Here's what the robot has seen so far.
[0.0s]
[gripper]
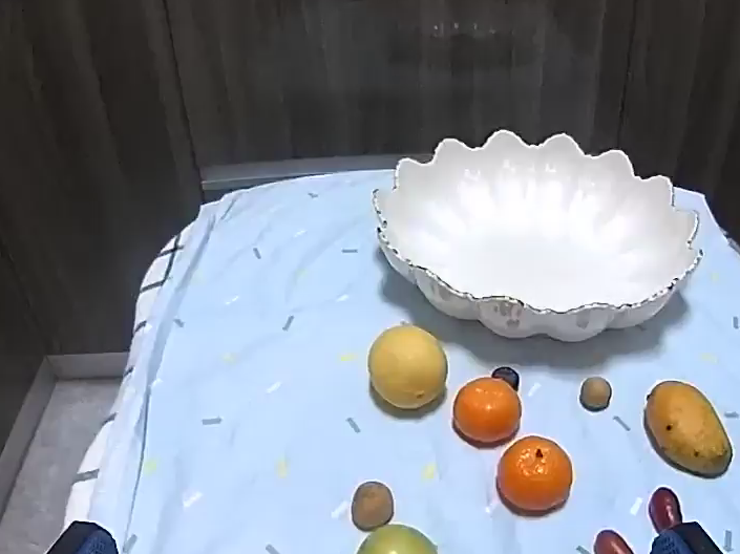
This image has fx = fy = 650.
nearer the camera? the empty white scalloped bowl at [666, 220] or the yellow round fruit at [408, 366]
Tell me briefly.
The nearer one is the yellow round fruit.
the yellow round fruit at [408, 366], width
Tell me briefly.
5.4cm or so.
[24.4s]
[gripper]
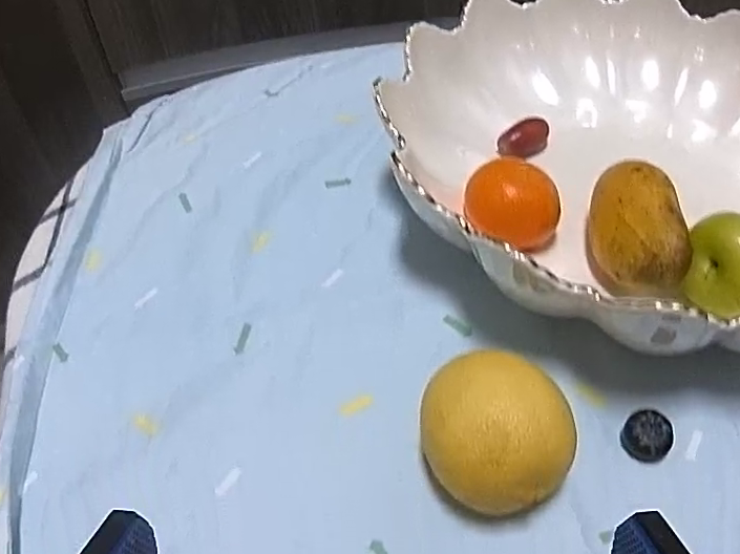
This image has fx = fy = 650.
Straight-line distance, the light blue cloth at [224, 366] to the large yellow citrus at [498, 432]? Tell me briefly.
About 13.4cm apart.
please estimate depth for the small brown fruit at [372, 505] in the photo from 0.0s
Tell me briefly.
Somewhere near 37.9cm.
